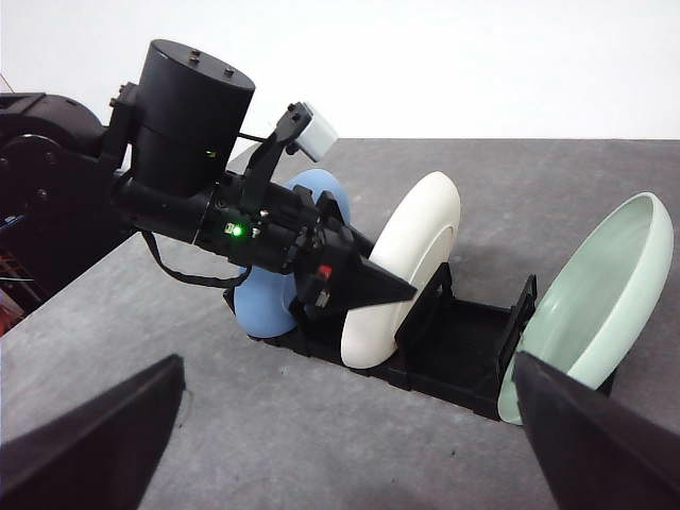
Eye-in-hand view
Q: Which is at a greater distance from the camera, pixel column 649, row 414 or pixel column 341, row 49?
A: pixel column 649, row 414 B: pixel column 341, row 49
A: B
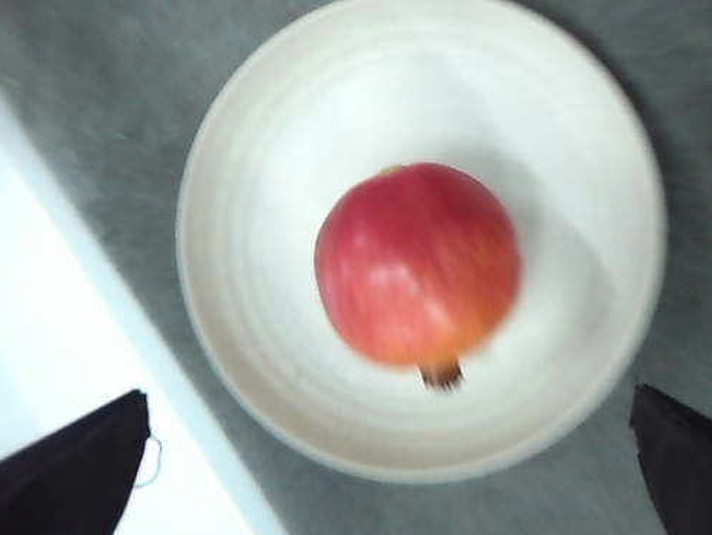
Q: Which is at a greater distance from the camera, pixel column 163, row 521 or pixel column 615, row 246?
A: pixel column 163, row 521 B: pixel column 615, row 246
A: A
